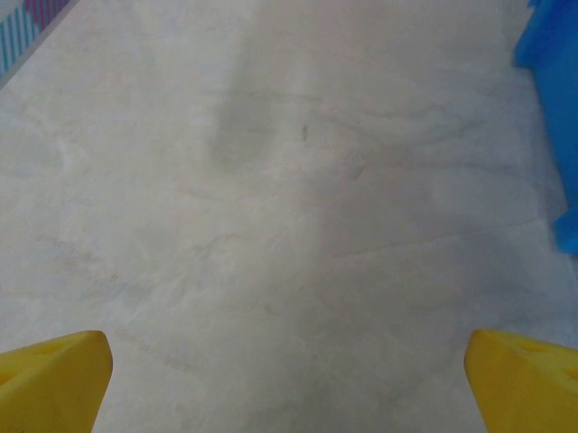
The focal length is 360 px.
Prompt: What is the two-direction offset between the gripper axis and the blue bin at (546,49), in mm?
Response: The gripper should go 156 mm to the right and 71 mm up.

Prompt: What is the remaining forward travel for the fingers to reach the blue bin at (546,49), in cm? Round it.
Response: Looks like 16 cm.

